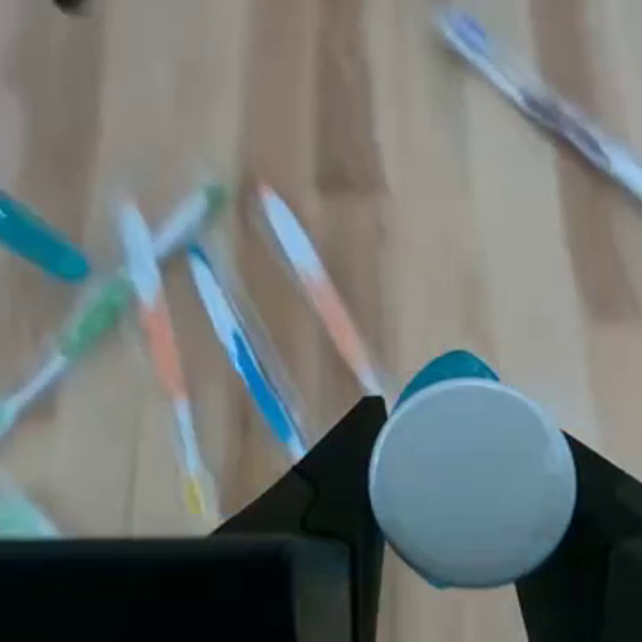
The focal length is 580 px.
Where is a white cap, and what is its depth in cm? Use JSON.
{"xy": [469, 464], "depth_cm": 6.6}
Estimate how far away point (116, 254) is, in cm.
31.4
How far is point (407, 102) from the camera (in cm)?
33.3
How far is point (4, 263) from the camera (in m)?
0.317
